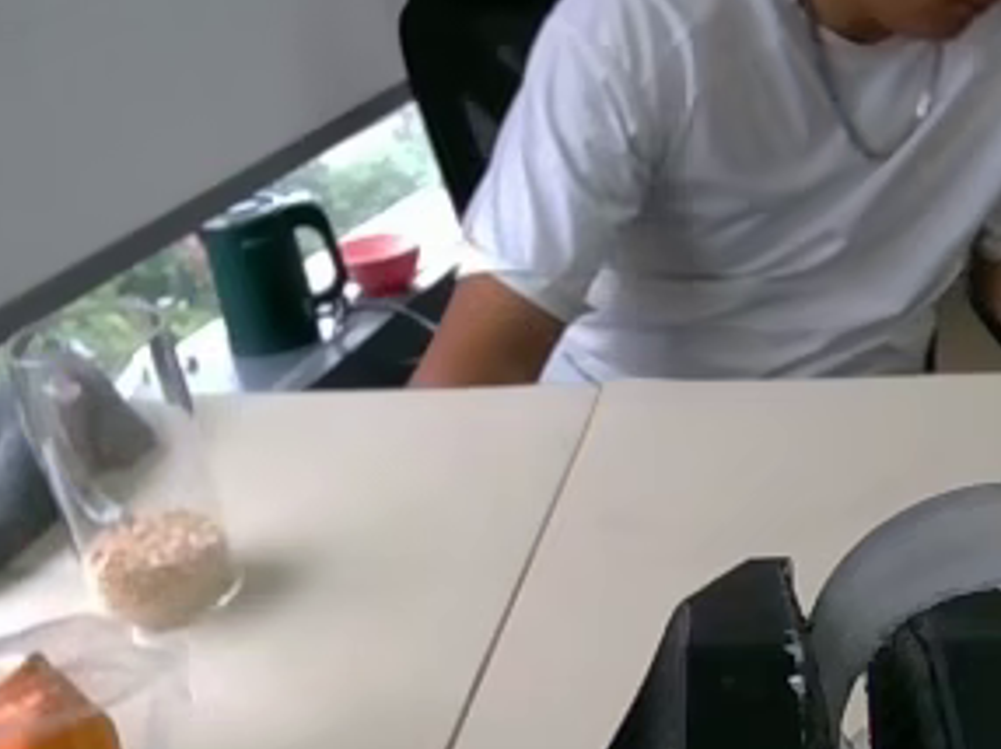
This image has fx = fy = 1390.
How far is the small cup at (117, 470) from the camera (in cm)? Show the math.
True size ≈ 6.0 cm
Endpoints: (55, 490), (202, 445)
Size in pixels = sqrt((202 - 55)^2 + (490 - 445)^2) = 154 px
Depth = focal length * true size / size in pixels = 1390 * 6.0 / 154 = 54.2 cm
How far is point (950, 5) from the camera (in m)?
0.903
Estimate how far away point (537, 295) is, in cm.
100.3
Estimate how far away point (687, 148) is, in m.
0.977
